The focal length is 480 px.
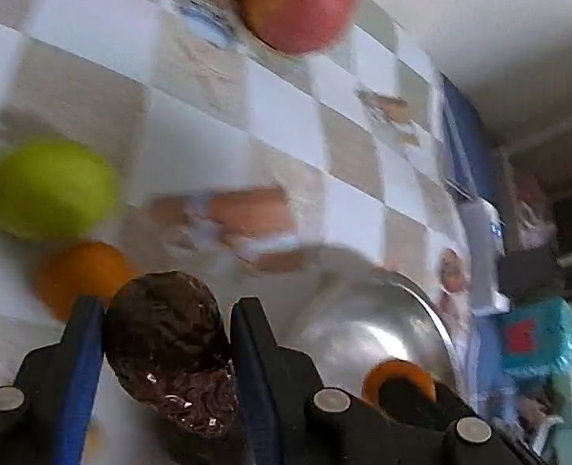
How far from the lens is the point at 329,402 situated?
86 millimetres

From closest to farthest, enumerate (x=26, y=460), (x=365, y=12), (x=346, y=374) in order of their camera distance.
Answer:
(x=26, y=460) < (x=346, y=374) < (x=365, y=12)

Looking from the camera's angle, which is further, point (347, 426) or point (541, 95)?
point (541, 95)

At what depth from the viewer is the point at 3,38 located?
0.173 meters

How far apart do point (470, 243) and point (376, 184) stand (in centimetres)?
19.1

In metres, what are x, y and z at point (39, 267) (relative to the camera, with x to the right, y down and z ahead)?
(-0.096, 0.016, 0.173)

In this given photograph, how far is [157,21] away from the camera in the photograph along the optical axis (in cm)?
24.2

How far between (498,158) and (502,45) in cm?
20.0

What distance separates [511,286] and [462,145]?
0.617 ft

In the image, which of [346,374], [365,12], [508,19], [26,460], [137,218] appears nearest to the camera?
[26,460]

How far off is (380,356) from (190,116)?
208 mm

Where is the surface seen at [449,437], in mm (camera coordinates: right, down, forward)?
(32, 38, 81)

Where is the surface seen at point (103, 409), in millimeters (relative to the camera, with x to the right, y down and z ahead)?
(-71, 75, 180)

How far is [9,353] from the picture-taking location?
6.16 inches

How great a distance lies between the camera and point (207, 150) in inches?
9.67

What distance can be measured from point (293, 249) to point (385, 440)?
0.670 feet

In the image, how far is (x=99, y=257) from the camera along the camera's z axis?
0.166 metres

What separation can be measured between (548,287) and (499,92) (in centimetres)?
32.6

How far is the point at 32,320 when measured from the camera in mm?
166

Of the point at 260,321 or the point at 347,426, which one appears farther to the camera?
the point at 260,321

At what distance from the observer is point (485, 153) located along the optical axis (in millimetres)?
638

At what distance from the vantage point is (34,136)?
0.179 meters

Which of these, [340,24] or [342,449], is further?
[340,24]
